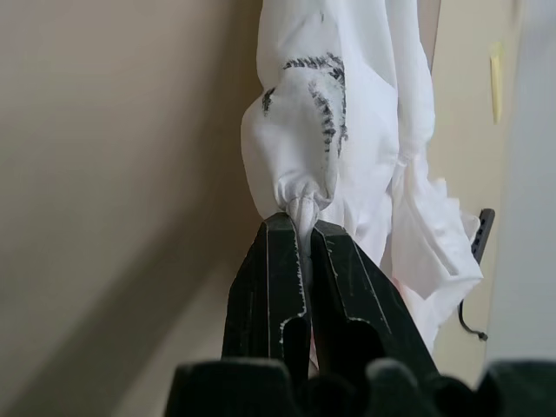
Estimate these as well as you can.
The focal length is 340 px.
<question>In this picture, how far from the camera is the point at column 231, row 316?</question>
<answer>6.2 centimeters.</answer>
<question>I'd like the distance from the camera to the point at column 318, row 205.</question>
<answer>9.0 centimeters.</answer>
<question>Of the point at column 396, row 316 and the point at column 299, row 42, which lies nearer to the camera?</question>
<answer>The point at column 396, row 316.</answer>
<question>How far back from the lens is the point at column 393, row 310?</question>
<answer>6.2 centimeters.</answer>
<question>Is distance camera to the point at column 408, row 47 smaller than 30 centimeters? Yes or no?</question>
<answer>Yes.</answer>
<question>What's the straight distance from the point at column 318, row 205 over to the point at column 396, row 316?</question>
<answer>3.6 centimeters.</answer>
